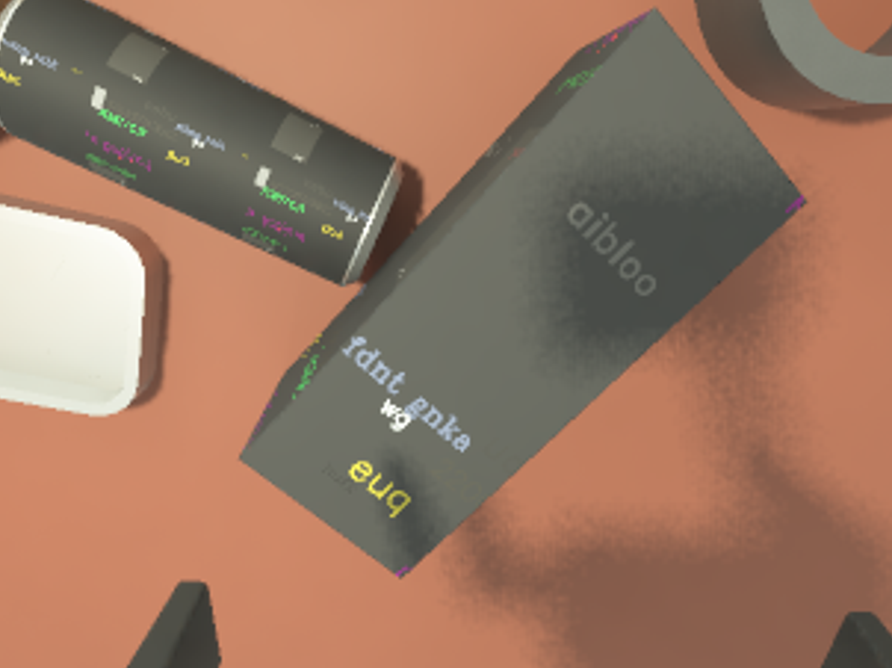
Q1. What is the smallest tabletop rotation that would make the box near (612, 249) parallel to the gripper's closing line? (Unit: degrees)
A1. 49°

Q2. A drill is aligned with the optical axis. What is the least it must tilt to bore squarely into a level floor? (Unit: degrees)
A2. 16°

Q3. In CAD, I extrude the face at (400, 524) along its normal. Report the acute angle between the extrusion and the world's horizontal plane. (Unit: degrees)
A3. 90°

